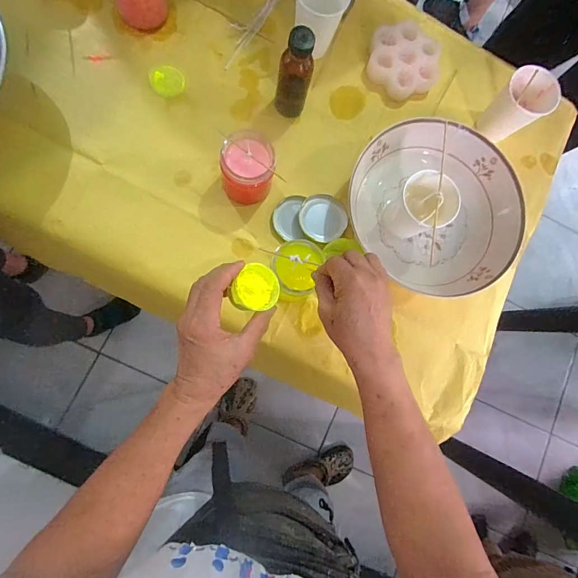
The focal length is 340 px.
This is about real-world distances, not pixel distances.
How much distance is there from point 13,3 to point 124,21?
0.137 m

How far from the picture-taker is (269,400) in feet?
3.515

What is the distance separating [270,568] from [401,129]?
0.542 metres

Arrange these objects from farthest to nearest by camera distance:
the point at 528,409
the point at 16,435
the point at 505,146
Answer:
the point at 528,409
the point at 16,435
the point at 505,146

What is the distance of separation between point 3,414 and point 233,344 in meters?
0.894

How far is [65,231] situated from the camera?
17.23 inches

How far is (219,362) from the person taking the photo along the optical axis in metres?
0.323

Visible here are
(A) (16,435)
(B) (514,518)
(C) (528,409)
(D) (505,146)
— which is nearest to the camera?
(D) (505,146)

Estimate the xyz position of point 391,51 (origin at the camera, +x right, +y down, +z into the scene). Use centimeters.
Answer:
(14.9, -34.5, 49.8)

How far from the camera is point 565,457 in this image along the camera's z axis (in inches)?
43.57

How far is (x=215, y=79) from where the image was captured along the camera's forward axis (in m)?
0.486

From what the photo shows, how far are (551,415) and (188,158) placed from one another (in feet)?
4.503

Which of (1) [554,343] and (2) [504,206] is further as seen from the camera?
(1) [554,343]

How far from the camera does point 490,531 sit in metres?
1.071

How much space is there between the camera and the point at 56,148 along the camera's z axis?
1.450 ft

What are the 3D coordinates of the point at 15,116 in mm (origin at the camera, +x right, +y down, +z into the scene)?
(-344, -218, 432)

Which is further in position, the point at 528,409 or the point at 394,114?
the point at 528,409

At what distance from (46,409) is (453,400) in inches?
41.35

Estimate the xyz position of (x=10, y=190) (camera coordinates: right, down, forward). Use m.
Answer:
(-0.343, -0.121, 0.421)

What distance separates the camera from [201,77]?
482 millimetres

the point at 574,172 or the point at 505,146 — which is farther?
the point at 574,172

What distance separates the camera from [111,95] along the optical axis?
461 millimetres

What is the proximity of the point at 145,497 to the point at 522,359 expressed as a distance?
1396 millimetres
